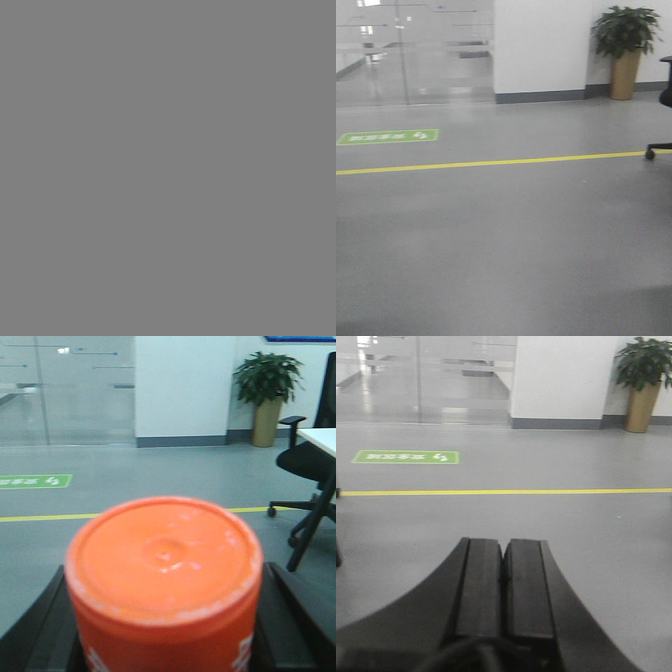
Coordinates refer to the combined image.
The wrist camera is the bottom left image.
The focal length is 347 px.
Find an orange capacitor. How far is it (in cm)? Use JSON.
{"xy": [163, 554], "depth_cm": 8.1}
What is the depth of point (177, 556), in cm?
8.1
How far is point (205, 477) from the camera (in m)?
2.916
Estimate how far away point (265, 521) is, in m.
2.248
